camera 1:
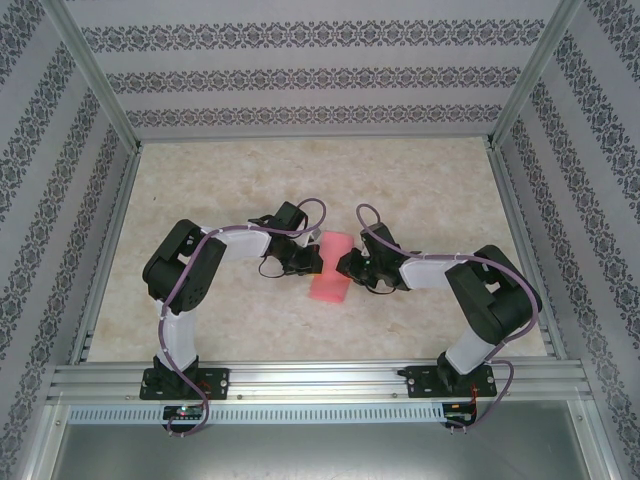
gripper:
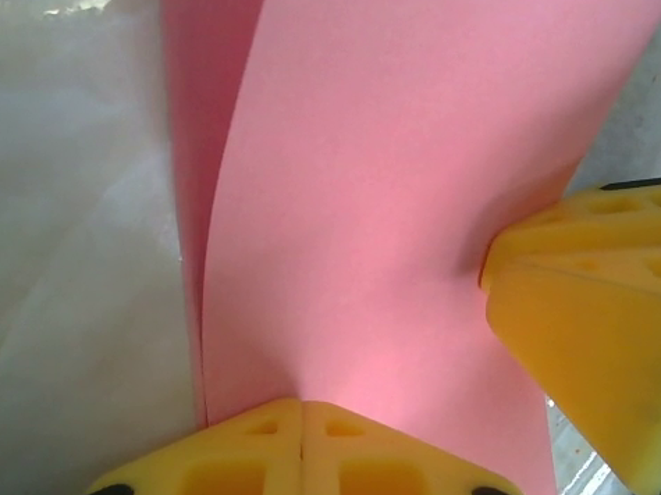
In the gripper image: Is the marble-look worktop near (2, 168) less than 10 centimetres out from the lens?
Yes.
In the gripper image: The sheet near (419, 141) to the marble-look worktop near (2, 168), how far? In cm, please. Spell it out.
Six centimetres.
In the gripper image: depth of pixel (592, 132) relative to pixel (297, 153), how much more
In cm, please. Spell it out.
Six centimetres.
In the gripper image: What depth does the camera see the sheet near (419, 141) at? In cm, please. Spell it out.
Nine centimetres.
